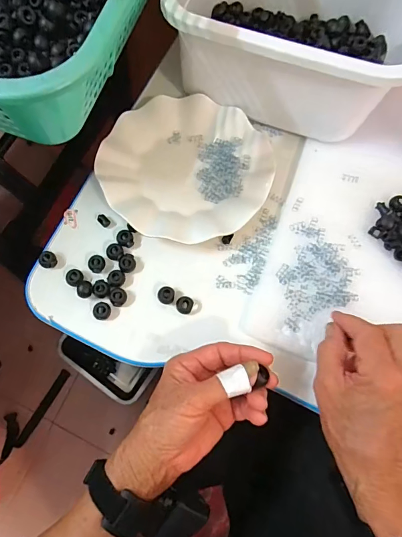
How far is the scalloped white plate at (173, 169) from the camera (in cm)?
41.7
